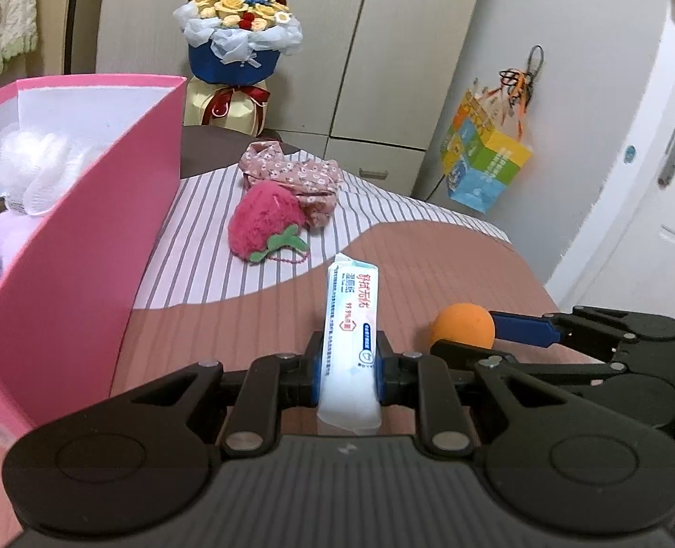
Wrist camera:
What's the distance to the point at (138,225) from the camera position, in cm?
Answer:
19.5 cm
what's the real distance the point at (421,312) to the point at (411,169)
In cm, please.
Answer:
97.0 cm
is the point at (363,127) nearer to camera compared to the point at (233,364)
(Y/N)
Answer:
N
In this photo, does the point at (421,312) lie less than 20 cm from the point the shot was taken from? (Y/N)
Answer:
N
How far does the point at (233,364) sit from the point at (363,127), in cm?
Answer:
95.2 cm
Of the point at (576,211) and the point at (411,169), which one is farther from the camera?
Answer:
the point at (411,169)
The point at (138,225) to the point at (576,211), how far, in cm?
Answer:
68.6 cm
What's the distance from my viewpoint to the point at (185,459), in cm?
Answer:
5.4 cm
